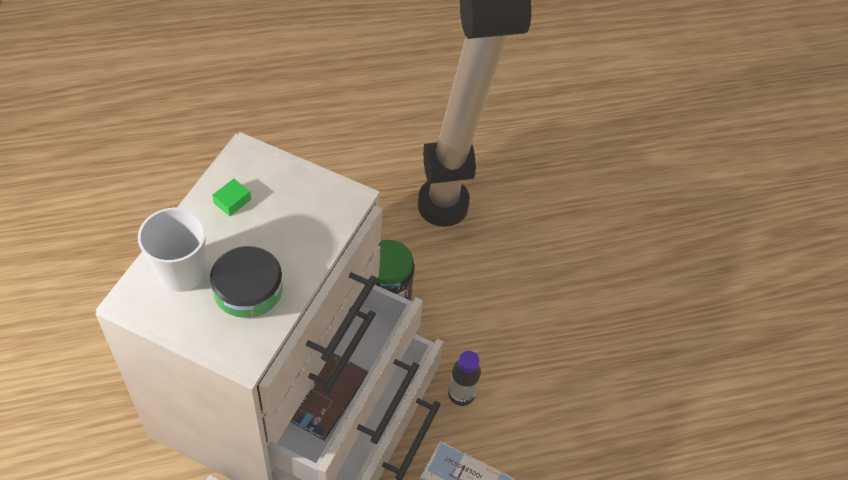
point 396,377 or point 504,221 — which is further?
point 504,221

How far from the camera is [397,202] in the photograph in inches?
68.30

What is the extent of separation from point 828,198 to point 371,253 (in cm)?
95.6

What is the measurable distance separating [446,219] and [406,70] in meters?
0.38

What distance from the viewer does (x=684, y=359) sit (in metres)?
1.59

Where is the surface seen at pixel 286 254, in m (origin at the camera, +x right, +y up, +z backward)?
(-0.172, -0.018, -1.219)

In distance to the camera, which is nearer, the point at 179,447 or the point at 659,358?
the point at 179,447

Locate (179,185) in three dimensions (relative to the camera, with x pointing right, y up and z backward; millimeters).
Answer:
(-433, 97, -1724)

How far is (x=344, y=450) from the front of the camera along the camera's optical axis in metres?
1.32

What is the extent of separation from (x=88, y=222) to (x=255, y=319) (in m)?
0.64

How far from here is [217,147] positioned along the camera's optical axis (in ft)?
5.83

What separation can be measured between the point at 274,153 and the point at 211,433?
15.15 inches

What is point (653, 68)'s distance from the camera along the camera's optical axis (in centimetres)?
196.6

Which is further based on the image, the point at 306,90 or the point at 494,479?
the point at 306,90

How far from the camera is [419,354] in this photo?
5.023ft

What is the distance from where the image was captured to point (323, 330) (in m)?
1.26

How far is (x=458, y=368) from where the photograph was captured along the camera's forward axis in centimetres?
144.9
